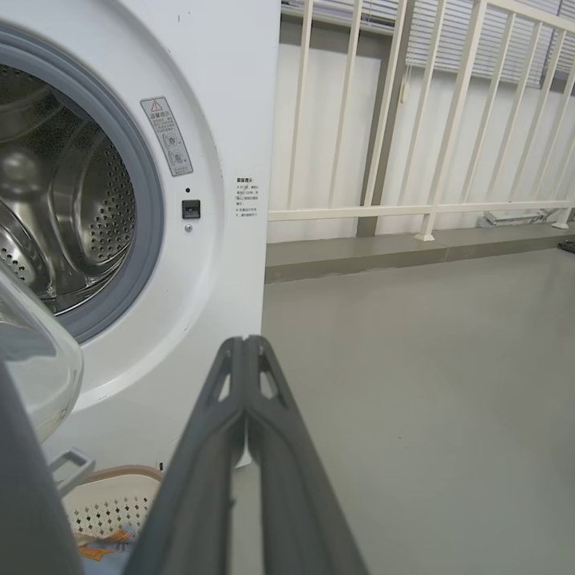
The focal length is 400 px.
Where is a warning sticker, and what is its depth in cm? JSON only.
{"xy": [156, 105], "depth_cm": 39.1}
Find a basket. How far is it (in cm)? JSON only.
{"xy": [106, 504], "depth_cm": 49.4}
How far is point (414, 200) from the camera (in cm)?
169.3
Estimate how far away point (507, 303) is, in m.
1.36
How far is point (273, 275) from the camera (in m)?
1.39
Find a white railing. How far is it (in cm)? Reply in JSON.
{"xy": [564, 132], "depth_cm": 187.1}
